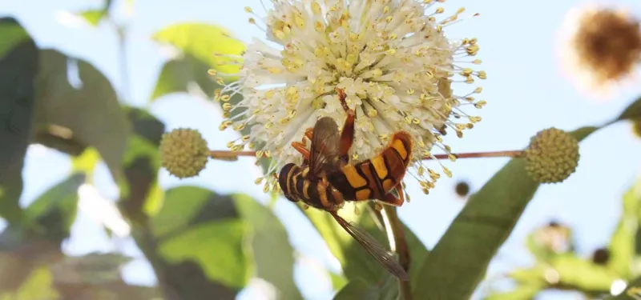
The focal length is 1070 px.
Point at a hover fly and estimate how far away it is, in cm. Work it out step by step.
Pixel: (347, 178)
Edges: (305, 132), (406, 279)
Apparent span = √((406 - 305)² + (279 - 132)²) = 178 px
True span ≈ 2.4 cm
Depth = focal length · true span / apparent span = 1070 · 2.4 / 178 = 14.4 cm
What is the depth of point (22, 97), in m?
0.186
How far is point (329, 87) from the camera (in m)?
0.151
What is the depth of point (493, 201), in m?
0.155
